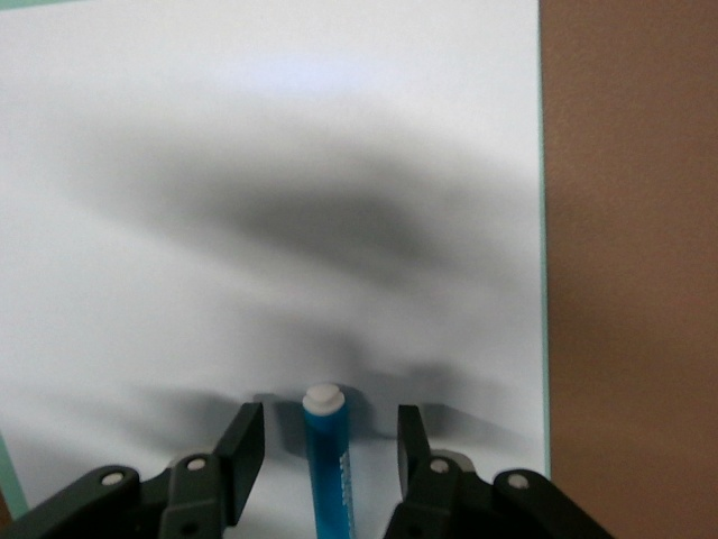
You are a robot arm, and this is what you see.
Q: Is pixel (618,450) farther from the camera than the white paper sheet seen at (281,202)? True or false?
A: true
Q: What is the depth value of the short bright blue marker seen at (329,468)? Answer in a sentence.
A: The picture puts the short bright blue marker seen at (329,468) at a depth of 159 millimetres.
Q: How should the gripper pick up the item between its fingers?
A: Close gently on both sides
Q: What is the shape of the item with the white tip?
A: It is a slim cylinder.
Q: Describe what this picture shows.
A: A blue, white-tipped cylindrical object sits between two black gripper fingers over a shadowed white surface, with a brown area to the right.
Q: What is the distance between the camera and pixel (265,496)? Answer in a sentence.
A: From the viewpoint of this photo, pixel (265,496) is 176 millimetres away.
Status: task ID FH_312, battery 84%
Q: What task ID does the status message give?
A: FH_312
